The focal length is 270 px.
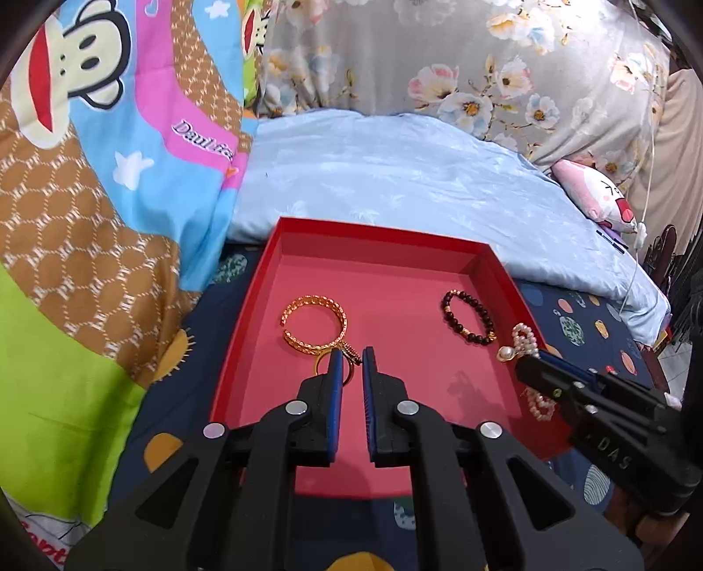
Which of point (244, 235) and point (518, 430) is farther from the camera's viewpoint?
point (244, 235)

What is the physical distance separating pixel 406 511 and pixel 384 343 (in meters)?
0.14

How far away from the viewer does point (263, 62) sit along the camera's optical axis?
0.61 metres

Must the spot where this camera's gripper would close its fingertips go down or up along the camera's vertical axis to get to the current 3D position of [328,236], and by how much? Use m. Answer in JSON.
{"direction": "up", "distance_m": 0.086}

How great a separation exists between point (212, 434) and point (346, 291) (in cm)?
21.1

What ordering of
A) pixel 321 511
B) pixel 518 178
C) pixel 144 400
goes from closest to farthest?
pixel 321 511
pixel 144 400
pixel 518 178

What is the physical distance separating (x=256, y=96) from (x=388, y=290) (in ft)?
2.52

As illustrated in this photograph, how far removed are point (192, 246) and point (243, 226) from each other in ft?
0.21

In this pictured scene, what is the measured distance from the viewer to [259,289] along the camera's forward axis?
0.21 m

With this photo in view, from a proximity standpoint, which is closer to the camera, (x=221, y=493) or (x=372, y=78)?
(x=221, y=493)

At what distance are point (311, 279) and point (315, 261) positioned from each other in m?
0.03

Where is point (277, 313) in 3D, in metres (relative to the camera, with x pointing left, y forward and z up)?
(0.067, 0.234, -0.025)

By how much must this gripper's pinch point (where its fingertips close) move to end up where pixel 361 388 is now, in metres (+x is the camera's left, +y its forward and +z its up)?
(-0.007, 0.064, -0.043)

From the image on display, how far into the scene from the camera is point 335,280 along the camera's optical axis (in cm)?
27.5

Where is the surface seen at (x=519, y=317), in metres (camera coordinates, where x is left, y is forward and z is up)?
(-0.159, 0.220, -0.030)

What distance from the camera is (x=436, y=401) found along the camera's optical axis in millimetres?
192

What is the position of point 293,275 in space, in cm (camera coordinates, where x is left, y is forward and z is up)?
(6.0, 27.2, 1.1)

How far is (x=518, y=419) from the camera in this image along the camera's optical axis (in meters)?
0.18

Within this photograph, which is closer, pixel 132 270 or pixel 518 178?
pixel 132 270

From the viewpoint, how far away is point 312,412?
78mm

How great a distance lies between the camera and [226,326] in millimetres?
218

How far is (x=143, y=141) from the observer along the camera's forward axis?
229mm

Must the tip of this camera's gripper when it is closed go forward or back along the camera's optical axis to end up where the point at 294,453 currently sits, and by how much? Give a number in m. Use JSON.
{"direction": "back", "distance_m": 0.066}

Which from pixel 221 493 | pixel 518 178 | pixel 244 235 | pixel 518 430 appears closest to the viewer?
pixel 221 493

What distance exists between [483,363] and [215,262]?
291 mm

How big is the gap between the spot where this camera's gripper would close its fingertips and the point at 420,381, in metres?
0.10

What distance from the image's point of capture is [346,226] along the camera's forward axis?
273 mm
